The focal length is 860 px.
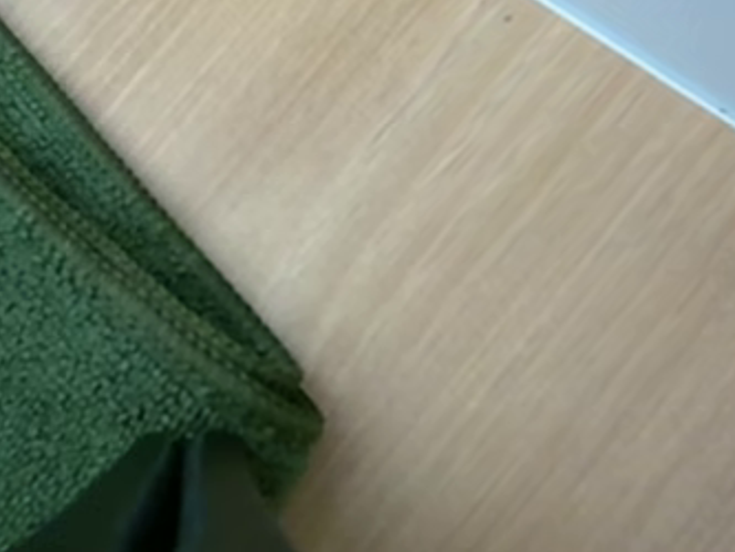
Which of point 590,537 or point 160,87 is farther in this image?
point 160,87

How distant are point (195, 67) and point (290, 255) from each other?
4.2 cm

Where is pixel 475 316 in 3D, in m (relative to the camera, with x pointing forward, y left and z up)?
(0.142, -0.017, -0.006)

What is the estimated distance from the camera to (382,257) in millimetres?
145

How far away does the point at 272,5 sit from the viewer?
0.16 metres

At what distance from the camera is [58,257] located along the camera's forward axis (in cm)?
13.4

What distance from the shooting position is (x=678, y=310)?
0.14m

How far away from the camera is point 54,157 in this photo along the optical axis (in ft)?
0.47

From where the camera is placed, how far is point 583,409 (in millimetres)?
137

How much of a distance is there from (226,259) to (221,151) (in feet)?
0.07

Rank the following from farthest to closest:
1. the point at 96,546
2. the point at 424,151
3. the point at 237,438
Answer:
the point at 424,151 → the point at 237,438 → the point at 96,546

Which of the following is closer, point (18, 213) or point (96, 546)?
point (96, 546)

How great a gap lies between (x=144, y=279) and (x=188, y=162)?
0.03 metres

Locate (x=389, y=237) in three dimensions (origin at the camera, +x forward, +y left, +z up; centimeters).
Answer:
(14.6, -0.3, 0.7)

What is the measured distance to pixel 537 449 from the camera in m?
0.14

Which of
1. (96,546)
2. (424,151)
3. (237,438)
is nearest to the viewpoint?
(96,546)

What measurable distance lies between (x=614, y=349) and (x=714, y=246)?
0.02m

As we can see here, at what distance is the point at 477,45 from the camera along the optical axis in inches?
6.07

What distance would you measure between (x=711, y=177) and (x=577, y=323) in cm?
3.3

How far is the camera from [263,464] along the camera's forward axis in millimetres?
132

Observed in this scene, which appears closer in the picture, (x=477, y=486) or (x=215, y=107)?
(x=477, y=486)

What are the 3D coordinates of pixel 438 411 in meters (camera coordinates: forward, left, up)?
(0.138, -0.011, -0.021)
